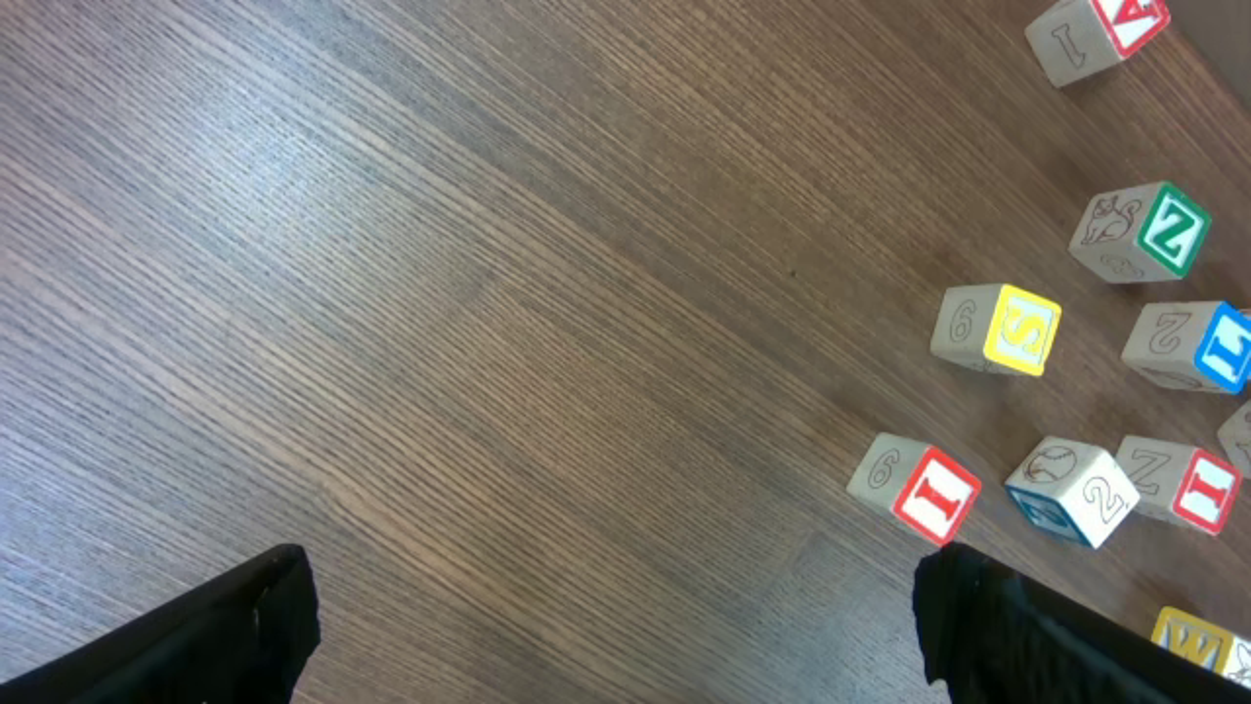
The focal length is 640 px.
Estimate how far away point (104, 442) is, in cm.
20.4
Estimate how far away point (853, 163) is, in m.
0.257
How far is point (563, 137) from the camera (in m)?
0.232
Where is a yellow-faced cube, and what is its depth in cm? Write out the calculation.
Location: (997, 325)
Edge pixels: (983, 370), (1009, 285)
Size in pixels = sqrt((1009 - 983)^2 + (370 - 285)^2) = 89 px
Actual size: about 3.3 cm
Depth = focal length * actual size / size in pixels = 640 * 3.3 / 89 = 23.7 cm
